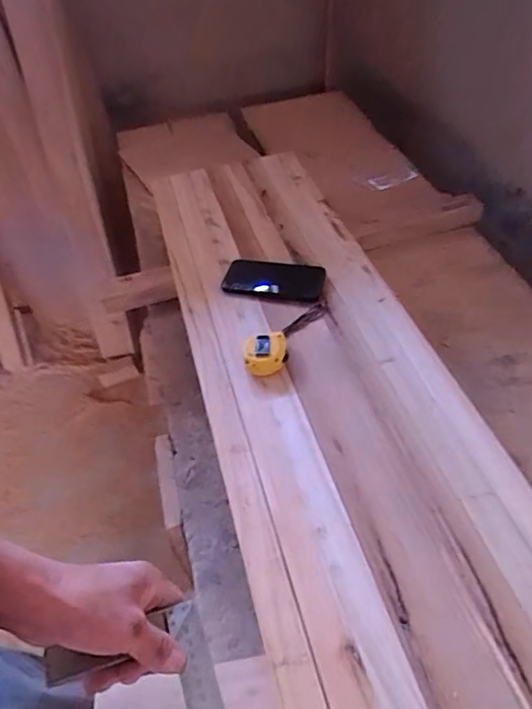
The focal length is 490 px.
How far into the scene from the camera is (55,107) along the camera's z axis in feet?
4.789

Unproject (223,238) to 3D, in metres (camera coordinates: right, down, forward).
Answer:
(-0.079, -0.216, 0.918)

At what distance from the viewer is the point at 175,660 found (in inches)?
15.56

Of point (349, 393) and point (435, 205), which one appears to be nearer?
point (349, 393)

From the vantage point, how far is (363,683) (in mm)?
421

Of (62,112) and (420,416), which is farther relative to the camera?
(62,112)

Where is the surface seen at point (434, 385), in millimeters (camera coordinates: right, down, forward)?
(211, 39, 618)

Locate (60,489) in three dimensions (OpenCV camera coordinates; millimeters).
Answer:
(-633, 416, 1520)

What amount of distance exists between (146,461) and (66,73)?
3.861 ft

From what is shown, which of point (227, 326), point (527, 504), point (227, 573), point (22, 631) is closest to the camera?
point (22, 631)

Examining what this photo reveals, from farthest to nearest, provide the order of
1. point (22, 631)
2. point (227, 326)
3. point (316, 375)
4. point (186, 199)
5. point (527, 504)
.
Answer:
point (186, 199), point (227, 326), point (316, 375), point (527, 504), point (22, 631)

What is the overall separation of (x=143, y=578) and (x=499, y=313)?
716mm

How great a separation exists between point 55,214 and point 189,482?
1.313 metres

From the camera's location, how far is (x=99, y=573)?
38.9 centimetres

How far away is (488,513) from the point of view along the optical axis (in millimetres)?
510

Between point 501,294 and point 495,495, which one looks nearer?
point 495,495

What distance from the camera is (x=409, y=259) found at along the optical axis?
0.955 metres

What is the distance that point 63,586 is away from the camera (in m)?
0.360

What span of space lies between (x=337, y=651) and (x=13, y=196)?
1.693 meters

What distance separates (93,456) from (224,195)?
96.2 cm

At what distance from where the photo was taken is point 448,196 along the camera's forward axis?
106.6 centimetres

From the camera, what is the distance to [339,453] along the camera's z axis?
0.575 meters

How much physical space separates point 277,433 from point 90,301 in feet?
4.637
